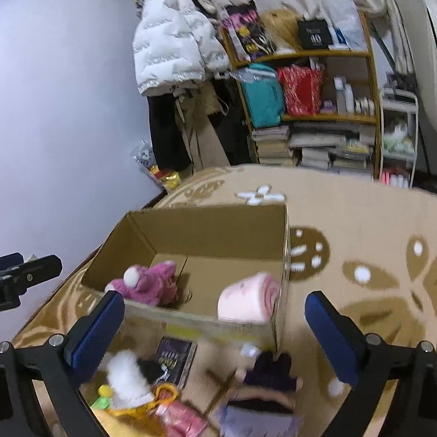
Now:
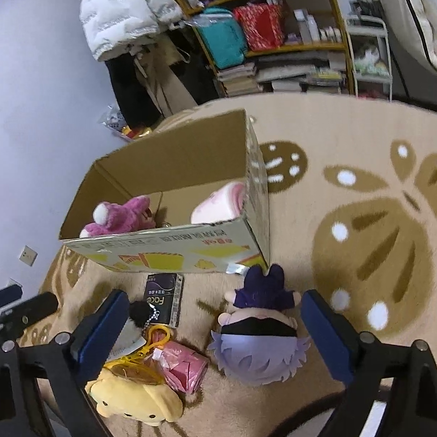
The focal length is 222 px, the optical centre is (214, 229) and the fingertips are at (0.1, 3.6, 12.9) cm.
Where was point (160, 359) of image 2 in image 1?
[163, 415]
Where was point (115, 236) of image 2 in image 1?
[146, 307]
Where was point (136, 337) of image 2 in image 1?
[145, 392]
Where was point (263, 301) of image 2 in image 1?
[269, 384]
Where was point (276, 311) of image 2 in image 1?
[279, 392]
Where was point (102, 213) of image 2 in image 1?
[134, 278]
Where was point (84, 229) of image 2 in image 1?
[110, 284]
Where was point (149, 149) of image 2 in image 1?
[183, 218]
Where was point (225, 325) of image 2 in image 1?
[232, 400]
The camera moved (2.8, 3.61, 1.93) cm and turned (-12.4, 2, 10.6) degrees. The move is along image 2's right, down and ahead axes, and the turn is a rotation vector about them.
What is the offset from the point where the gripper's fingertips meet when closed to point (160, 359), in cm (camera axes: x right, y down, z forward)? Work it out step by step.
Match in image 1: (163, 415)
Lens distortion: too large to triangulate
Depth ≈ 19.5 cm
Right of the camera ≈ -5.6 cm
Down from the camera ≈ 13.3 cm
Offset = (right, down, depth) - fingertips = (-5.6, 13.3, 19.5) - (0.1, 3.6, 12.9) = (-5.7, 9.7, 6.6) cm
Would closing now pinch that exact spot? no
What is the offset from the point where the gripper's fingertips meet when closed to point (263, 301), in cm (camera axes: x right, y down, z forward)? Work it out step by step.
Match in image 1: (269, 384)
Lens distortion: too large to triangulate
Depth ≈ 18.3 cm
Right of the camera ≈ 4.3 cm
Down from the camera ≈ 6.3 cm
Offset = (right, down, depth) - fingertips = (4.3, 6.3, 18.3) - (0.1, 3.6, 12.9) = (4.2, 2.7, 5.4) cm
Would closing now pinch that exact spot? no
